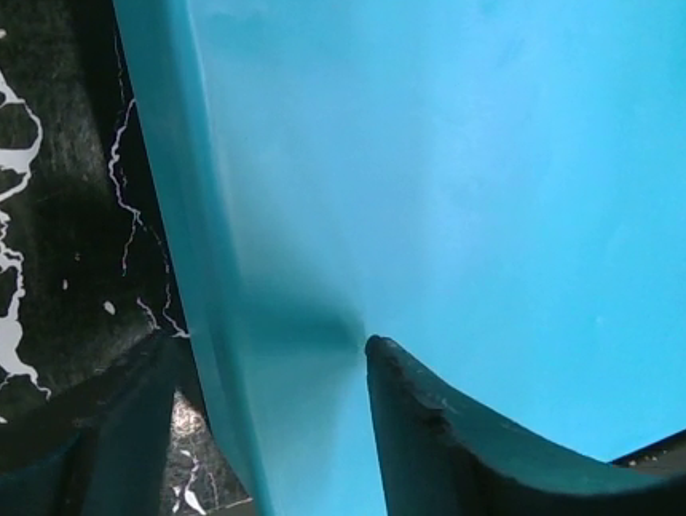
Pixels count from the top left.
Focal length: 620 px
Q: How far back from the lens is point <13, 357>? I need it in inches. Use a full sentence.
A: From where the picture was taken, point <13, 357> is about 6.9 inches away.
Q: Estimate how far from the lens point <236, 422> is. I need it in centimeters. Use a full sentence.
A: Point <236, 422> sits 15.0 centimeters from the camera.
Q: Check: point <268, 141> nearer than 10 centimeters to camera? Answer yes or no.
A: No
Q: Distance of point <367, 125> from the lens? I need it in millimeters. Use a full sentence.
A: From the viewpoint of this photo, point <367, 125> is 142 millimeters away.
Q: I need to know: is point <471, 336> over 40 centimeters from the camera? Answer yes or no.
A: No
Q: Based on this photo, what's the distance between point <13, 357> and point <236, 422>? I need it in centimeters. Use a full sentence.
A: Measured point to point, point <13, 357> and point <236, 422> are 7.8 centimeters apart.
